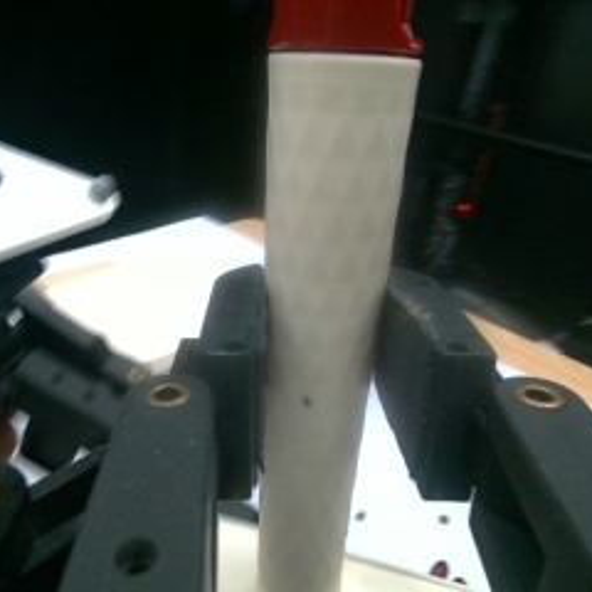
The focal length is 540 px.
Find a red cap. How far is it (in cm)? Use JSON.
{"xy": [341, 25], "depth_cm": 7.7}
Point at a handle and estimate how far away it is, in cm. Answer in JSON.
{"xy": [336, 321], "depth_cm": 9.2}
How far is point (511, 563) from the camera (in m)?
0.067
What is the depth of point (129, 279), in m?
0.527
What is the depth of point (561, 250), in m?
1.689
